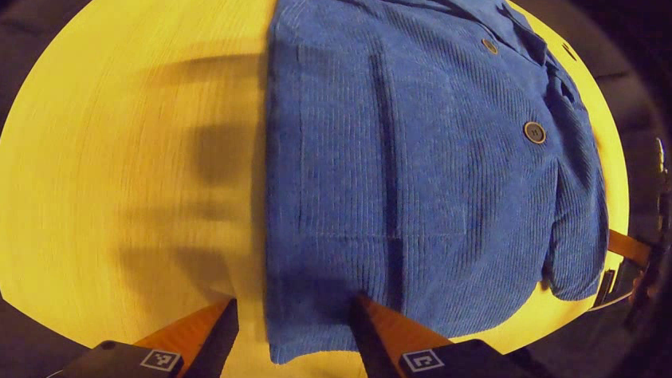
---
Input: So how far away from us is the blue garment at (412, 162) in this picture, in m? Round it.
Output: 0.14m
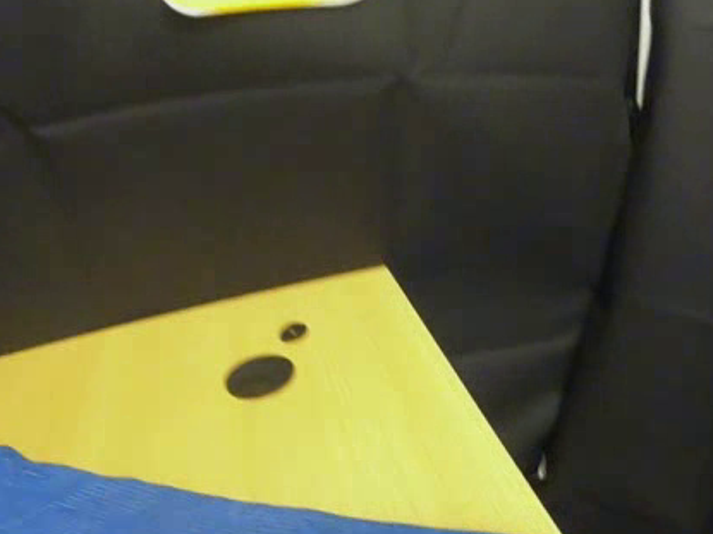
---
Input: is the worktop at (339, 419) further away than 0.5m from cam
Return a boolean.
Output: false
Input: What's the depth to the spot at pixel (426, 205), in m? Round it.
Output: 0.56m
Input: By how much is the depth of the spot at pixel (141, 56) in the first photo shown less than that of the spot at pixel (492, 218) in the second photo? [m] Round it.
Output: 0.44m
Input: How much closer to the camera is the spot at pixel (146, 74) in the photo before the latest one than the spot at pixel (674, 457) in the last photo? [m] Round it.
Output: 0.45m
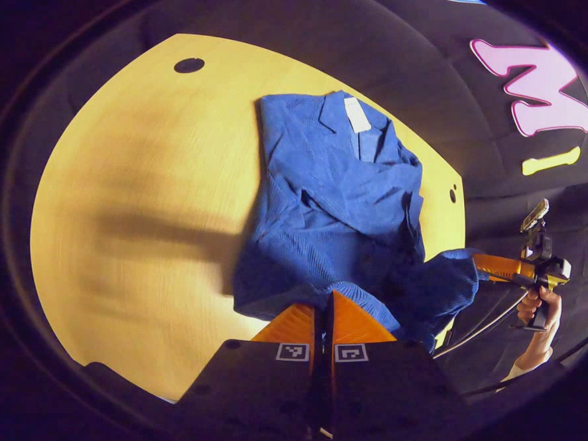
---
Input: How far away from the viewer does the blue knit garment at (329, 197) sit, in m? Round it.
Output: 0.31m
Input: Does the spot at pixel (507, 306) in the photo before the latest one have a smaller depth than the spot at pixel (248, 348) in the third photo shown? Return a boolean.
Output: false
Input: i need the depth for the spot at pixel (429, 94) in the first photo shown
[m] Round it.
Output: 0.15m
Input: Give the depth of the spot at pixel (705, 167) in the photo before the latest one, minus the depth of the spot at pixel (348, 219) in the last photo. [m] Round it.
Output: 0.18m
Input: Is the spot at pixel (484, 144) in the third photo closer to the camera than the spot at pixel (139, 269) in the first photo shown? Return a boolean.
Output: false
